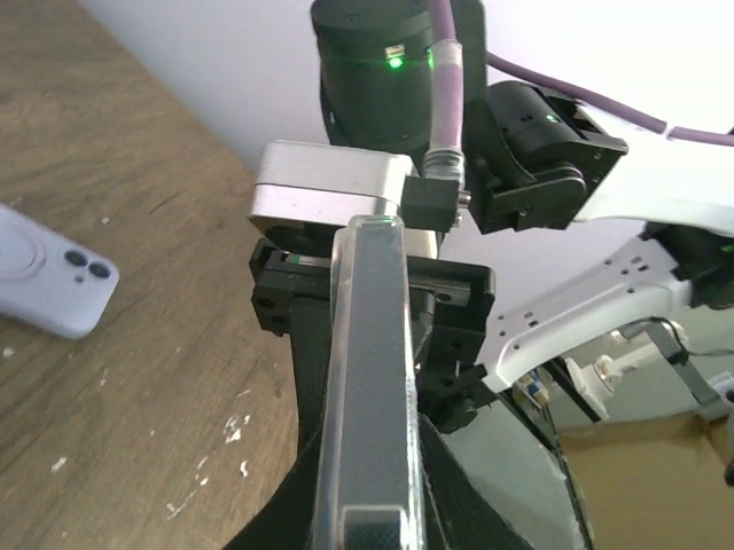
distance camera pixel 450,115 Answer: roughly 12.6 cm
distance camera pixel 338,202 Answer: roughly 12.0 cm
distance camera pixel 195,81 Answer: roughly 66.1 cm
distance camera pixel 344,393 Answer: roughly 6.0 cm
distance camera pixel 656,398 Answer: roughly 313.5 cm
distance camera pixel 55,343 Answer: roughly 30.3 cm
